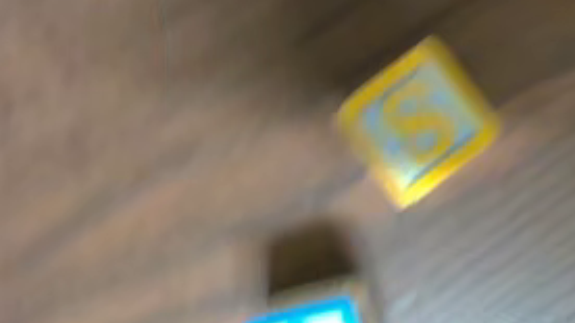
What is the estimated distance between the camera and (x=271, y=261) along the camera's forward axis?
8.00 inches

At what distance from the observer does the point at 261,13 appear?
20.3cm

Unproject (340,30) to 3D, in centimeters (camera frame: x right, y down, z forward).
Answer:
(1.6, -3.8, 19.8)

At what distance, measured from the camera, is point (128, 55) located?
212mm

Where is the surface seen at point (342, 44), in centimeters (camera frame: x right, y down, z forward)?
(1.7, -3.4, 19.8)

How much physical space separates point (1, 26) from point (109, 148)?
0.164 feet

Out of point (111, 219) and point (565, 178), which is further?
point (111, 219)

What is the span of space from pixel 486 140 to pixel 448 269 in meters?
0.05

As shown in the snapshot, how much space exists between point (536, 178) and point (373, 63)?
0.189 ft

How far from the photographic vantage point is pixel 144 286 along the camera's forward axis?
0.21 metres

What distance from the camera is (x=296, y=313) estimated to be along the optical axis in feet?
0.56

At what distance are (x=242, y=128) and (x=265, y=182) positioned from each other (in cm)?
1.7

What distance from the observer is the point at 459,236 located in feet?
0.63

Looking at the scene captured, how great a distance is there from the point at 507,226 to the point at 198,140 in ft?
0.31

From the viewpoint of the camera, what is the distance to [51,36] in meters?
0.22

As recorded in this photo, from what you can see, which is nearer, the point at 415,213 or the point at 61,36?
the point at 415,213

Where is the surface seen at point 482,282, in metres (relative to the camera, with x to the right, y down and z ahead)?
(0.056, 0.035, 0.190)

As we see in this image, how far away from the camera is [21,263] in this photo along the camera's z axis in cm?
22.0

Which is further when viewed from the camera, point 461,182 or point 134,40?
point 134,40

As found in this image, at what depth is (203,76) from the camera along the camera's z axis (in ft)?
0.68

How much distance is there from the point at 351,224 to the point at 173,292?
0.06 m
